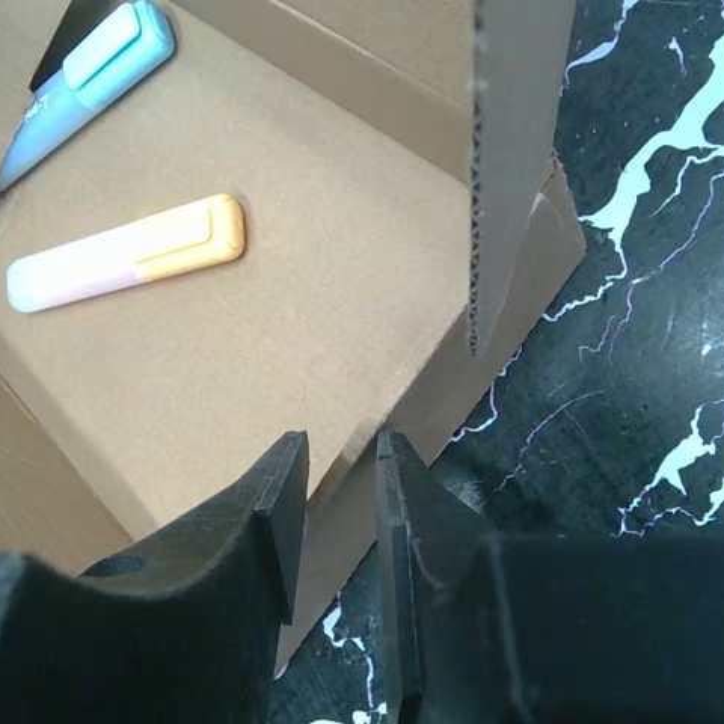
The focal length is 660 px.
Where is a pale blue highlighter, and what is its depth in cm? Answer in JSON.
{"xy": [128, 44], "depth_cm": 25.0}
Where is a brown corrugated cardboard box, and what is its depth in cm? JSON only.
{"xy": [359, 112], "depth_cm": 21.2}
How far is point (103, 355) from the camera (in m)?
0.261
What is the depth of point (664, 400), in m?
0.175
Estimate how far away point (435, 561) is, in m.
0.074
